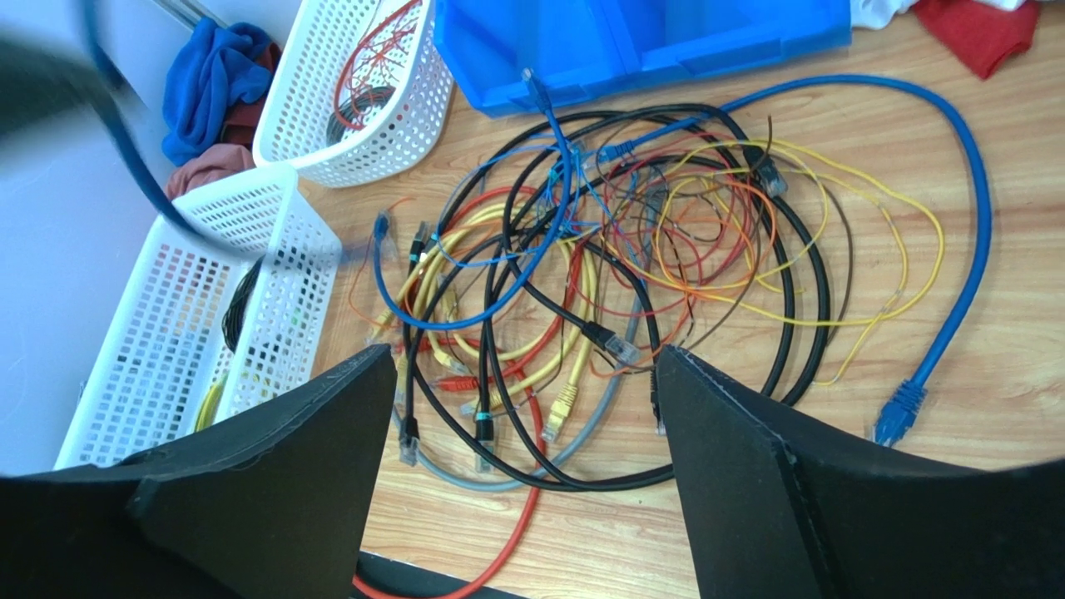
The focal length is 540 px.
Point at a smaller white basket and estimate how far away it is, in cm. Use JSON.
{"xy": [383, 148], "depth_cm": 53.5}
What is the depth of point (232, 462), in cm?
7.2
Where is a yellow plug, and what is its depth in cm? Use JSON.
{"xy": [567, 396], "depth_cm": 38.6}
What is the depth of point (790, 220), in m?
0.351
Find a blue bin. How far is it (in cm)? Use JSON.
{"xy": [711, 44], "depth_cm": 38.4}
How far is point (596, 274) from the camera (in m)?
0.424
